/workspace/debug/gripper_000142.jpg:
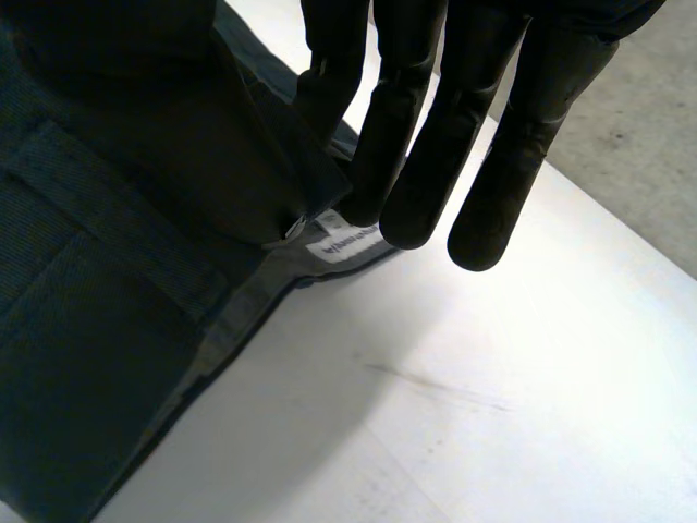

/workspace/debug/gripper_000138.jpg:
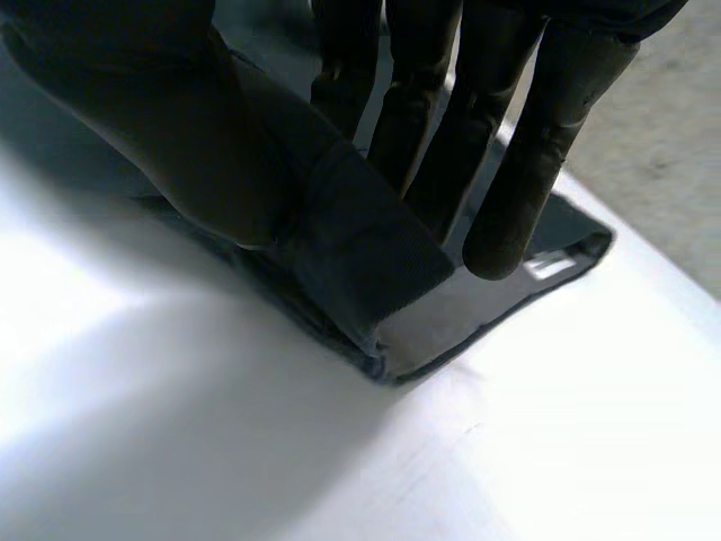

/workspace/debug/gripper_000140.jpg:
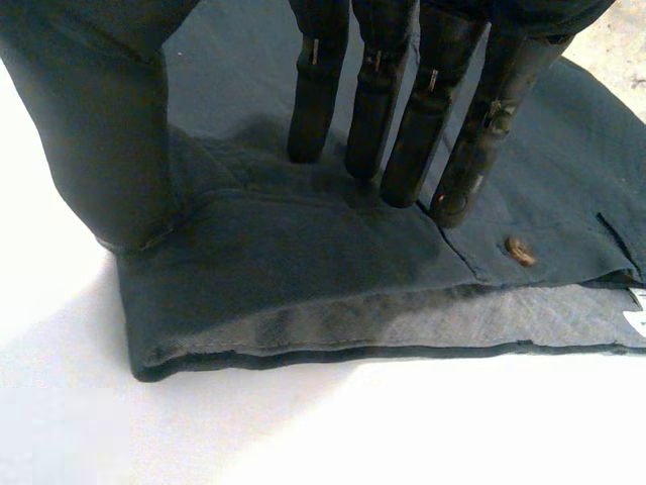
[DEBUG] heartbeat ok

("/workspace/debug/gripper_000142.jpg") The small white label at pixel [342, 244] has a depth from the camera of 24 cm.
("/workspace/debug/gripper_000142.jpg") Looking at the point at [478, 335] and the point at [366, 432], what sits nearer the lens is the point at [366, 432].
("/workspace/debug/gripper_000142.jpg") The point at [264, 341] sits 18 cm from the camera.
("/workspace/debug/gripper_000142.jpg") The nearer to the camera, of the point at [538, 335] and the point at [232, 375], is the point at [232, 375].
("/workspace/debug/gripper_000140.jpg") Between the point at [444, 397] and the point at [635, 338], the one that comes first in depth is the point at [444, 397].
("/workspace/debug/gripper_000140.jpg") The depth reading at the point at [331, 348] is 13 cm.
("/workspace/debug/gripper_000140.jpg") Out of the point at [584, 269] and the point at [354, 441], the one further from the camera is the point at [584, 269].
